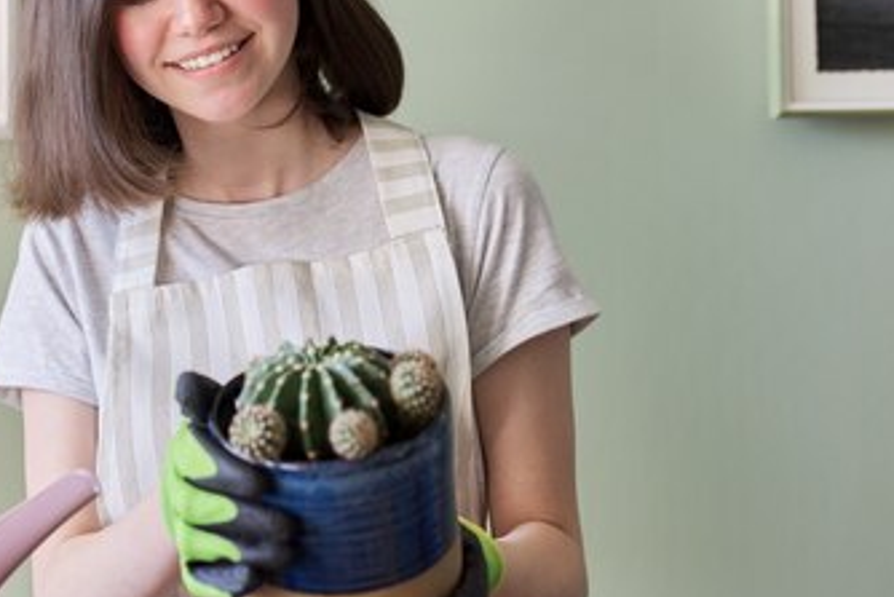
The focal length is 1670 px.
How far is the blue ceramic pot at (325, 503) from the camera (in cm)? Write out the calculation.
Endpoints: (207, 436), (452, 436)
Physical span ≈ 11.3 cm
Span in pixels = 452 − 207 = 245 px
Depth = focal length × physical span ÷ span in pixels = 1670 × 11.3 ÷ 245 = 77.0 cm
